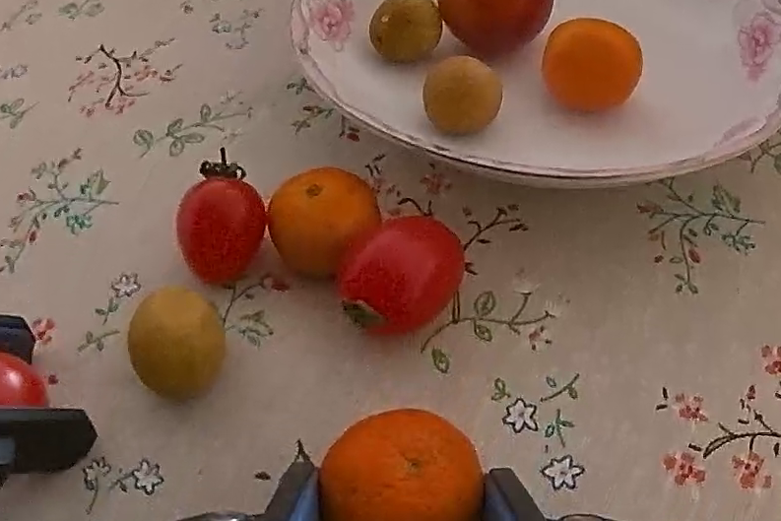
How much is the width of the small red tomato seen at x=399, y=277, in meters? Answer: 0.034 meters.
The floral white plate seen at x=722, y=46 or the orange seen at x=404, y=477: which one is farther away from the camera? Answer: The floral white plate.
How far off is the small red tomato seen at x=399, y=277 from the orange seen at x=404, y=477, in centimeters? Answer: 6.3 centimeters.
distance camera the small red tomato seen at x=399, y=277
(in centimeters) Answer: 18.2 centimeters.
